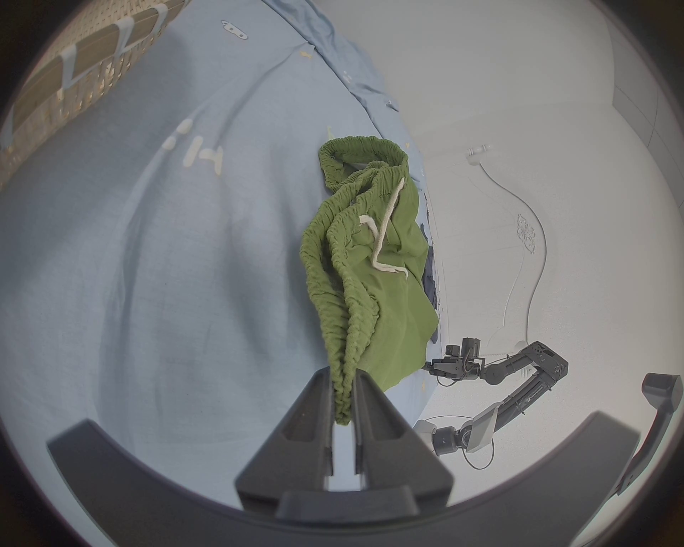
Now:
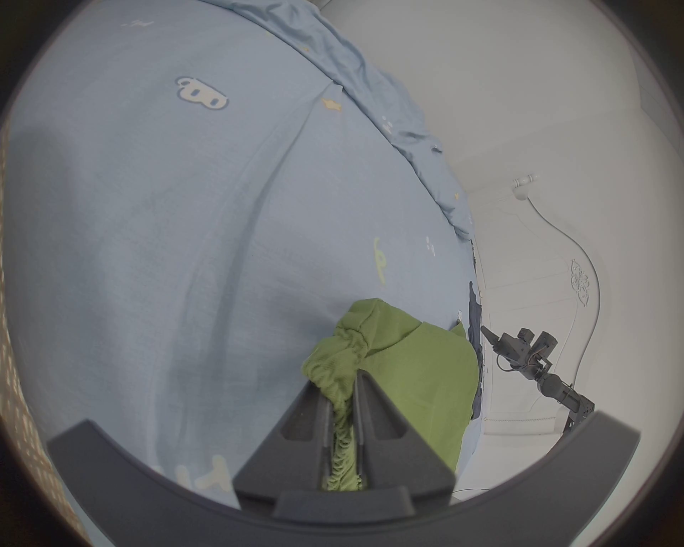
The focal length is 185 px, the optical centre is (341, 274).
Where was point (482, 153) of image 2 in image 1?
[442, 126]
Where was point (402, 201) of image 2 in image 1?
[353, 123]
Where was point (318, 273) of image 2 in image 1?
[291, 115]
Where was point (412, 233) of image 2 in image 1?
hidden
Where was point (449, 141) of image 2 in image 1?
[412, 112]
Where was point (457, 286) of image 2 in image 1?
hidden
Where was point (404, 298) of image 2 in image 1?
hidden
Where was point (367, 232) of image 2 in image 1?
[323, 119]
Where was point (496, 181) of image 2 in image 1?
[452, 150]
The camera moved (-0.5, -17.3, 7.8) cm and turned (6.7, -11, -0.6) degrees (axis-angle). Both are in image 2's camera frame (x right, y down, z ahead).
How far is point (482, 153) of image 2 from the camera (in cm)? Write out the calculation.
In image 1: (442, 126)
Lens distortion: too large to triangulate
Depth by eye ≈ 113.7 cm
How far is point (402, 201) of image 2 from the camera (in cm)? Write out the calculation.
In image 1: (353, 123)
Lens distortion: too large to triangulate
Depth by eye ≈ 29.2 cm
